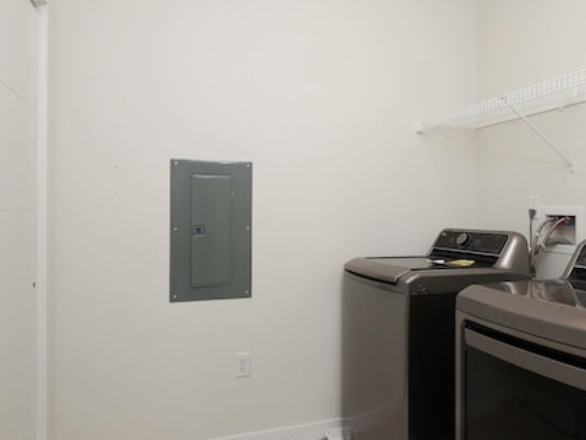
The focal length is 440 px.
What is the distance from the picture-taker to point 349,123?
2285 mm

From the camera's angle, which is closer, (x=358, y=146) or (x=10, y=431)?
(x=10, y=431)

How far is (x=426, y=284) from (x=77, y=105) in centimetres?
164

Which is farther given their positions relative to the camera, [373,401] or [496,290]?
[373,401]

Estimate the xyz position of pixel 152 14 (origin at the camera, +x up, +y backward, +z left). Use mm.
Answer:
(923, -2044, 621)

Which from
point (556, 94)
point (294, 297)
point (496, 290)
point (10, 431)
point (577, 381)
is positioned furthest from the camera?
point (294, 297)

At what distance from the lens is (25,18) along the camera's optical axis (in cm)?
170

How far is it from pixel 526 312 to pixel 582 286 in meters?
0.41

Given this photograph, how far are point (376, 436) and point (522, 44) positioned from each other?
1981 millimetres

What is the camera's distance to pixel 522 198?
210 cm

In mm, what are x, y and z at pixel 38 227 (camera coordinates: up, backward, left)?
(-28, -1858, 986)

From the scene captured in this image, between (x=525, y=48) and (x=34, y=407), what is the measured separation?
8.81 ft

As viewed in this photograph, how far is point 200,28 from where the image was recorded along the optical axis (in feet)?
6.87

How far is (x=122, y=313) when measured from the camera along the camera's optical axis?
6.69 feet

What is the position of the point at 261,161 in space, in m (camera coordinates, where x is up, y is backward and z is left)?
(0.28, -2.17, 0.15)

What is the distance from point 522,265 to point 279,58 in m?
1.50

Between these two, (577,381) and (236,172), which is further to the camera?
(236,172)

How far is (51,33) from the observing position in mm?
1946

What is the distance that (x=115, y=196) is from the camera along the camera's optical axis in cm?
203

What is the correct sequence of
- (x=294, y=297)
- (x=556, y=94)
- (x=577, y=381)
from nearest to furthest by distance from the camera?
(x=577, y=381) → (x=556, y=94) → (x=294, y=297)

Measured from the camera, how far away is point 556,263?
1874 mm

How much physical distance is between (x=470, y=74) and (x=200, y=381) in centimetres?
220

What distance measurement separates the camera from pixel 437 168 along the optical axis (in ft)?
7.91
